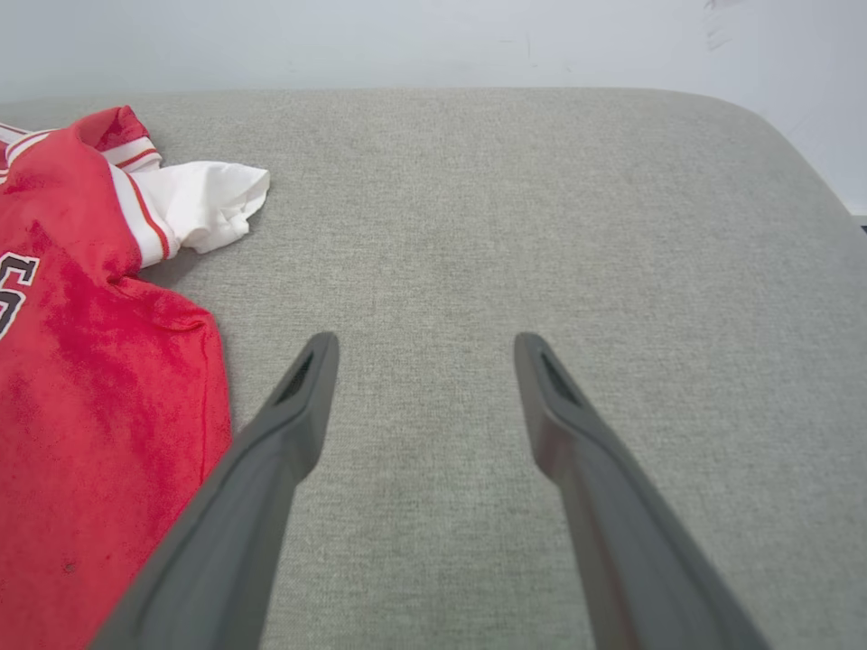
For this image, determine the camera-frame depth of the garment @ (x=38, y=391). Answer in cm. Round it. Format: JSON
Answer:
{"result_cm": 18}
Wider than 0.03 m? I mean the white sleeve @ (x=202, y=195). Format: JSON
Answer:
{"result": true}
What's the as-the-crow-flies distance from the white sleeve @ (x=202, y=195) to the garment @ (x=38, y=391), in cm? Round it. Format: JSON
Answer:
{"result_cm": 12}
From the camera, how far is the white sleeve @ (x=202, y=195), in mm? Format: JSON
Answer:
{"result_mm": 236}
